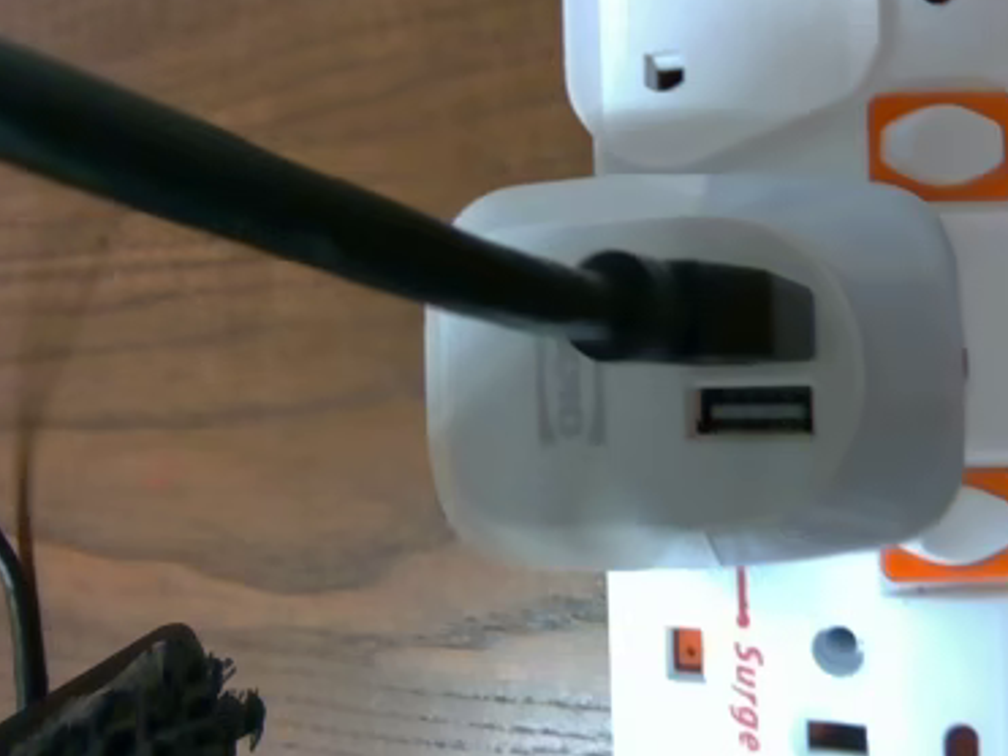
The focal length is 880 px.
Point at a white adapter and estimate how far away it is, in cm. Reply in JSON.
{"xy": [620, 466], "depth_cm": 10.4}
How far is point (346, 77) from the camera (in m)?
0.185
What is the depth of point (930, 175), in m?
0.127
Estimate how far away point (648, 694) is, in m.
0.138
